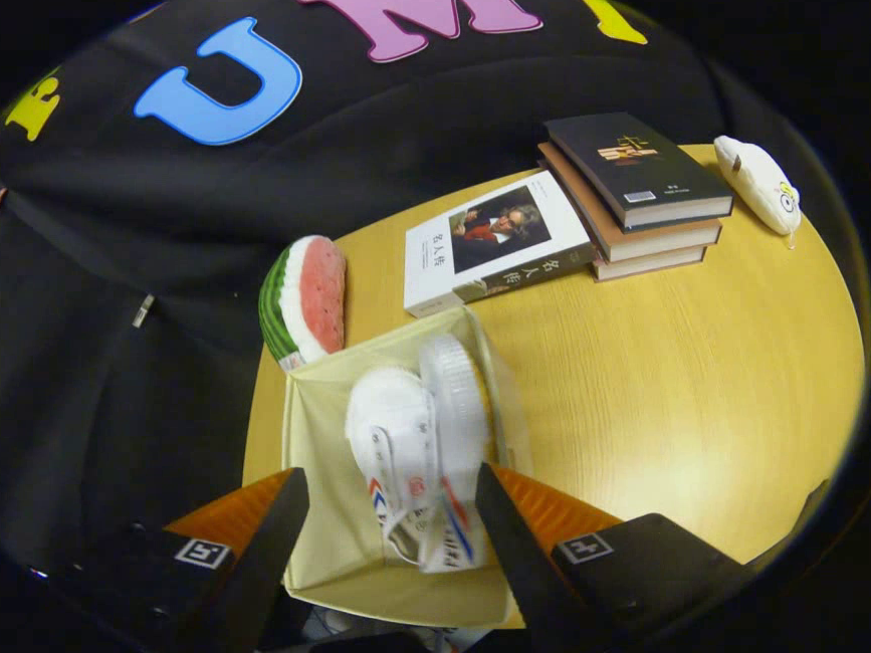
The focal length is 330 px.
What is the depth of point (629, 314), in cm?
32.6
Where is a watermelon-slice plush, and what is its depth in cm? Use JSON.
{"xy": [303, 287], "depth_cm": 50.5}
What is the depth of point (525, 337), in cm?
39.1
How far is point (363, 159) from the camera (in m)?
0.587
